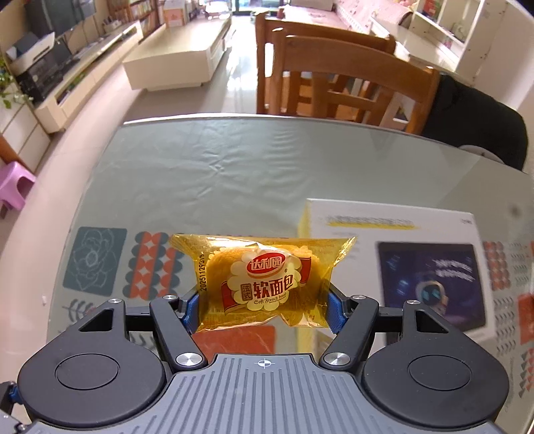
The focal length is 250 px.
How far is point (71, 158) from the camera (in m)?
1.394
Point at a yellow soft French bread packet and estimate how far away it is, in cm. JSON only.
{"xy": [249, 280], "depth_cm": 10.9}
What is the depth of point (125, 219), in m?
0.327
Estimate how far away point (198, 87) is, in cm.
168.7
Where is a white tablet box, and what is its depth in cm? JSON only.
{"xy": [409, 252], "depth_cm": 23.6}
